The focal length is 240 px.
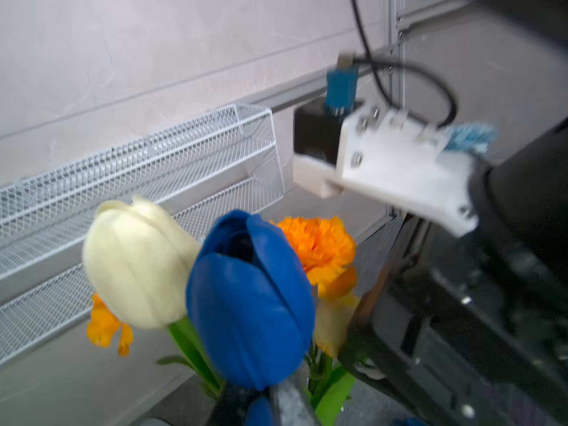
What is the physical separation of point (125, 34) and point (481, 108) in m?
0.652

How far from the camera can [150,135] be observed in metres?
0.333

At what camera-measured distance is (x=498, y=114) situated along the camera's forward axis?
49.9cm

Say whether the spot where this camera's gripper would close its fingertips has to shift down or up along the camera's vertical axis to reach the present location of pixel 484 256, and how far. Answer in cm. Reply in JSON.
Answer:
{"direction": "up", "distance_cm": 3.1}

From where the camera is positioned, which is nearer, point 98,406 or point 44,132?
point 44,132

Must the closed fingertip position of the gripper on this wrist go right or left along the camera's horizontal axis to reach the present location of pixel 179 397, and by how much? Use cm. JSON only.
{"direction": "left", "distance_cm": 1.8}

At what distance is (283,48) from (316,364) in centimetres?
47.3

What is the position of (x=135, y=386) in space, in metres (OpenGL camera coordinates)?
(-0.290, -0.314, -0.448)

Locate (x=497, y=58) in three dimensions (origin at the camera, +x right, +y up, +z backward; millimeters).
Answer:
(391, 267, -468)

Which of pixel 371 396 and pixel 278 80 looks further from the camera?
pixel 278 80

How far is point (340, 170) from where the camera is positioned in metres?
0.123

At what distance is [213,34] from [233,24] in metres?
0.038

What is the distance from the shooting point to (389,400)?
37.5cm

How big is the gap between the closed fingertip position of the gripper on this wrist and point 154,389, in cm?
53.9

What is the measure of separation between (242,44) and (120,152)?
0.258 metres

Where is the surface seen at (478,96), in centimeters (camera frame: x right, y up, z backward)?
(39.0, 22.2, -51.3)

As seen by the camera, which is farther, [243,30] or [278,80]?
[278,80]

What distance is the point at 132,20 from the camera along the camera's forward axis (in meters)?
0.296

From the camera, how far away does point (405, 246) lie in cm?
10.9

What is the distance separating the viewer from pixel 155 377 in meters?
0.468

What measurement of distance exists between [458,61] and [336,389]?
2.141 feet

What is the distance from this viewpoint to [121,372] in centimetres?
42.7

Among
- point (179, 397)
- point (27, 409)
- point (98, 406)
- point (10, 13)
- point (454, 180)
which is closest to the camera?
point (179, 397)

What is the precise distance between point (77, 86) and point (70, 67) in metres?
0.021

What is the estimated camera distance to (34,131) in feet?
0.891

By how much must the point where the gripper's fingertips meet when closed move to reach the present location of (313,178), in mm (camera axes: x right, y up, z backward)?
(25, 65, -38)

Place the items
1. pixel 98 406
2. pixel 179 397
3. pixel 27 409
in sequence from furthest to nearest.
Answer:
pixel 98 406, pixel 27 409, pixel 179 397
